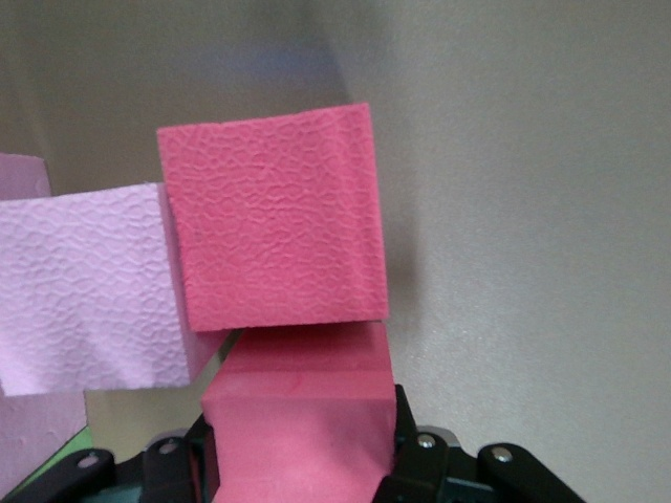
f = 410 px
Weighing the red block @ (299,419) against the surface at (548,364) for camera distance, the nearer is the red block @ (299,419).
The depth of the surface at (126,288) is 0.114 m.
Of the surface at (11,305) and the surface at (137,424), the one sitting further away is the surface at (137,424).
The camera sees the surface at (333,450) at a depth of 0.121 m.
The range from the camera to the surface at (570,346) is 0.176 m.
